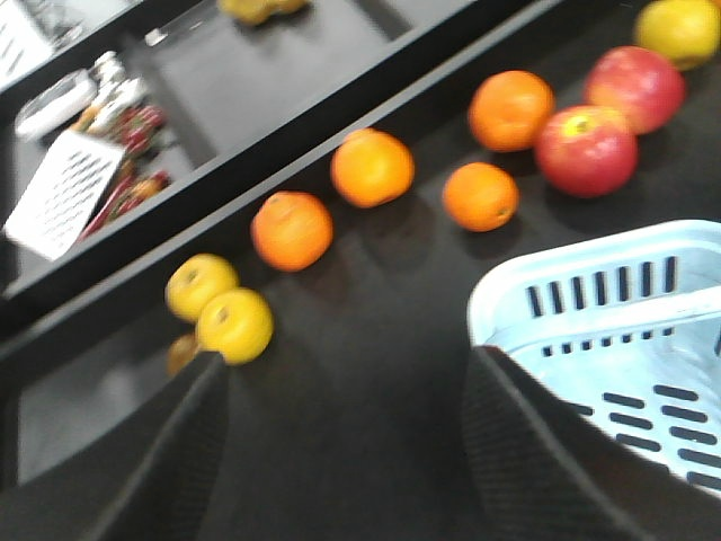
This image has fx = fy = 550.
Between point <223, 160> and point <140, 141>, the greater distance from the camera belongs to point <140, 141>.
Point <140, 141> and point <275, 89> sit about twenty-six centimetres from each other.
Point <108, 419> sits sixty-seven centimetres from the camera.
